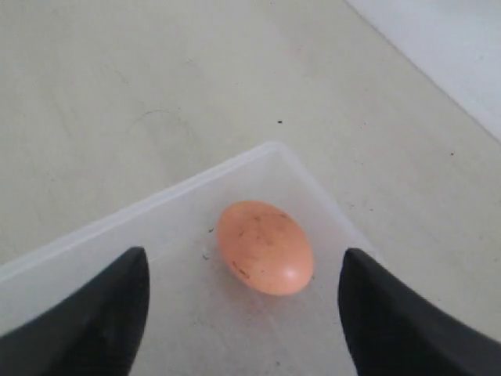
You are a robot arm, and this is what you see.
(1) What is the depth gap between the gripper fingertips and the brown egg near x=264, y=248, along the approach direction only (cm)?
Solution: It's 6.8 cm.
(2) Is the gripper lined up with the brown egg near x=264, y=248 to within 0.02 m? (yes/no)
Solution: No.
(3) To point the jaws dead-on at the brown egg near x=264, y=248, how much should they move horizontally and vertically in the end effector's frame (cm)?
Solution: It's 0.9 cm to the right and 3.3 cm down in the gripper's frame.
